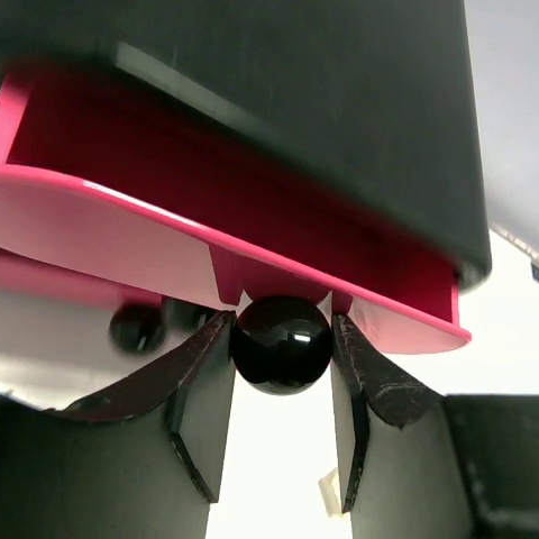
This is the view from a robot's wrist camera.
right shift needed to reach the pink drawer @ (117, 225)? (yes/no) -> No.
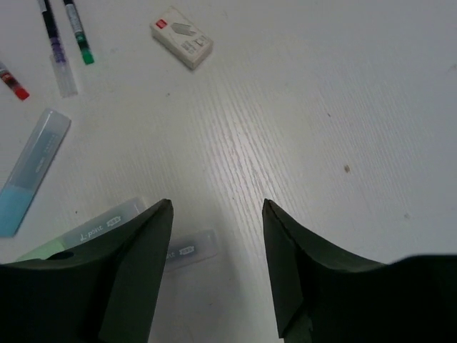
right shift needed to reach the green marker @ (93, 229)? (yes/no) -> No.
